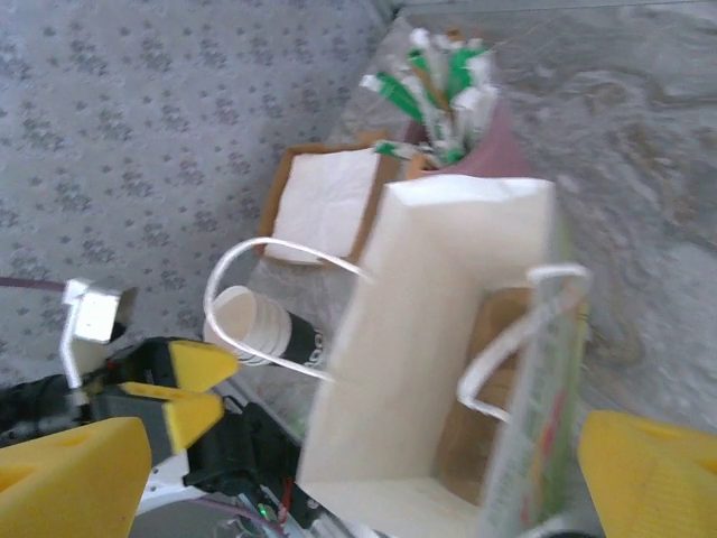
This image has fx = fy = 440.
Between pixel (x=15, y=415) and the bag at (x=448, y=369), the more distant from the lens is the bag at (x=448, y=369).
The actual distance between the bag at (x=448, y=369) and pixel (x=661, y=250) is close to 10 inches.
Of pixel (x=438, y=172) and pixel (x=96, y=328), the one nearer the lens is pixel (x=96, y=328).
